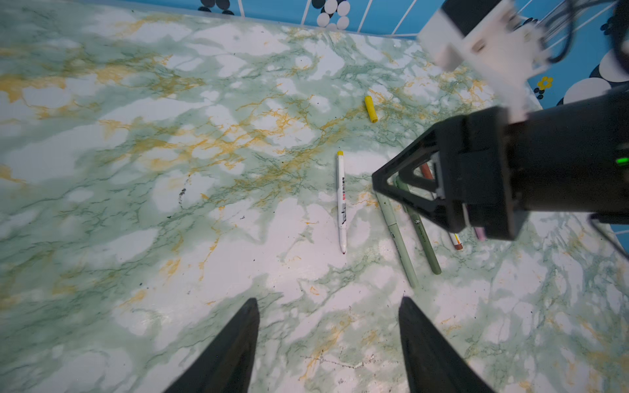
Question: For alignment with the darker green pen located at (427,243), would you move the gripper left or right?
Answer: Right.

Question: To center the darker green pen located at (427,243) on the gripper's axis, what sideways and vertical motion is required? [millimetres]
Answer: Right 139 mm and down 119 mm.

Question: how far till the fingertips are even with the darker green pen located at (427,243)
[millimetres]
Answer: 173 mm.

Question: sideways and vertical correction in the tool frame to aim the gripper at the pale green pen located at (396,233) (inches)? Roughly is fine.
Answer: Right 4 in and down 4 in.

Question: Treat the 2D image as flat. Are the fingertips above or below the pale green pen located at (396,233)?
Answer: Below.

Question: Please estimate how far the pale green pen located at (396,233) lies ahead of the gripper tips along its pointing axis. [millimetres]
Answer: 171 mm.

